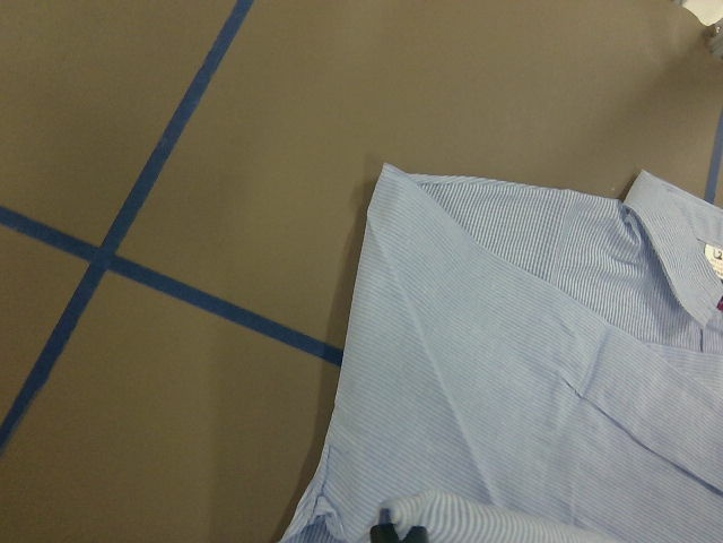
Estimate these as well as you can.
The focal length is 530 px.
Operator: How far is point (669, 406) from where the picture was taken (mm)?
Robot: 379 mm
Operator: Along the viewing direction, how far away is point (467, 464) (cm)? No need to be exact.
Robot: 33 cm
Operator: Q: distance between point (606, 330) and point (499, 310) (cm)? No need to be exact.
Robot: 8 cm
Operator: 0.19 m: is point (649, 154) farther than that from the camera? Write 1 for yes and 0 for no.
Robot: 1
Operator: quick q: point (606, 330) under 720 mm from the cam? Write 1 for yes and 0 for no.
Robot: 1
